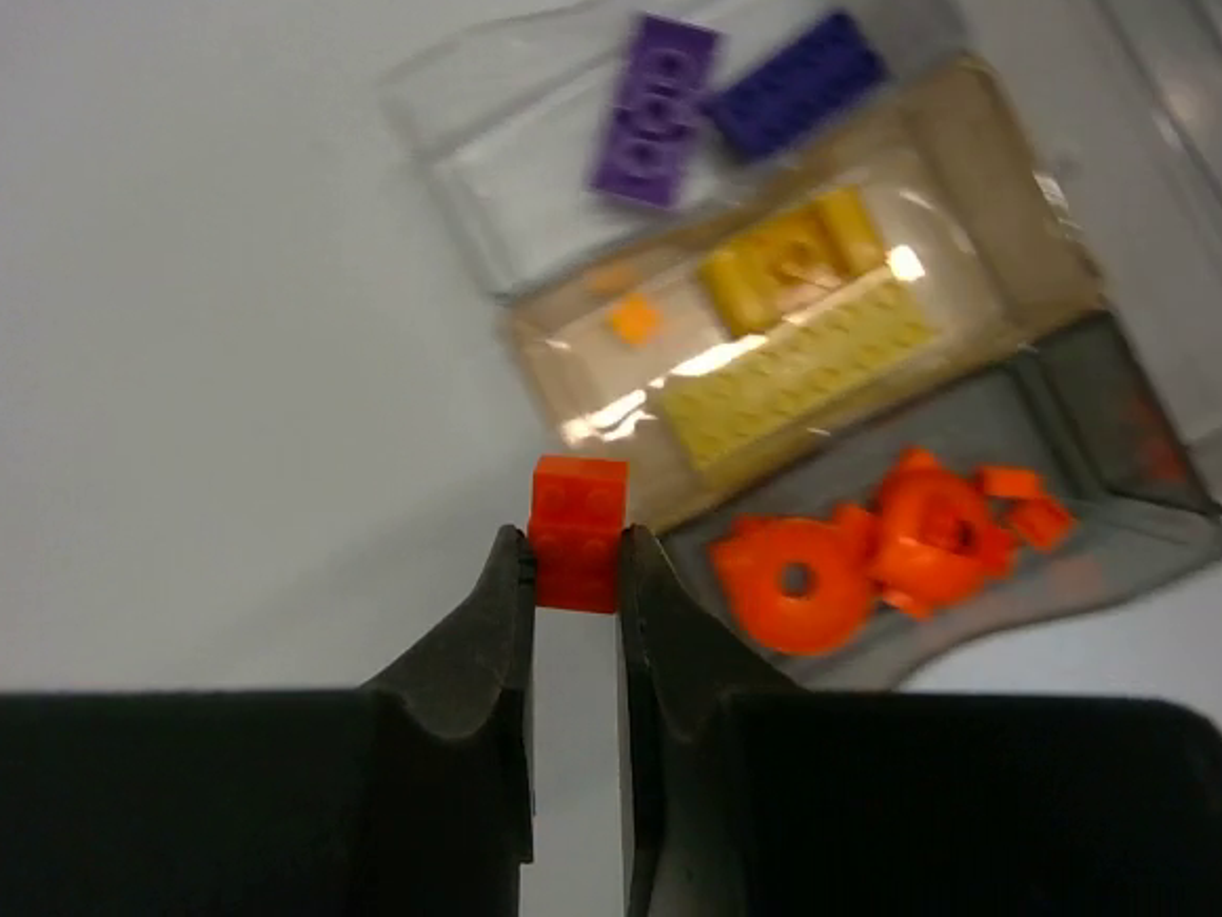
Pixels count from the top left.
The longest visible dimension of the yellow lego located at 820,357 is 4 inches.
The estimated width of the purple lego located at 656,110 is 1 inch.
The distance from the camera to the yellow lego located at 820,357 is 11 inches.
To grasp the yellow lego located at 820,357, the gripper must open about 1 inch.
